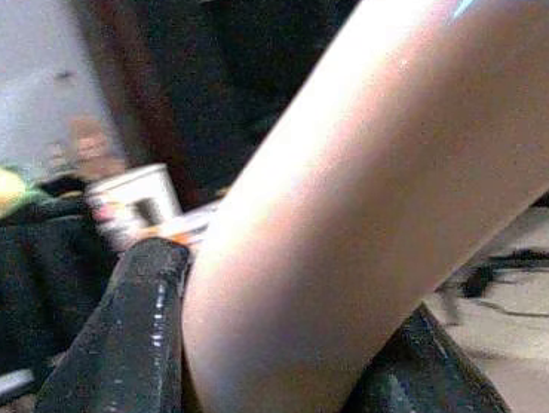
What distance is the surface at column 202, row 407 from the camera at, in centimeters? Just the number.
6.7
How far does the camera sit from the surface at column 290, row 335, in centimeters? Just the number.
6.2
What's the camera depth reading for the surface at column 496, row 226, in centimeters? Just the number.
6.4
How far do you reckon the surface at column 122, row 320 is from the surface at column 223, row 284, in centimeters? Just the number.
1.1
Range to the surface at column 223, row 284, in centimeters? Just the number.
6.4
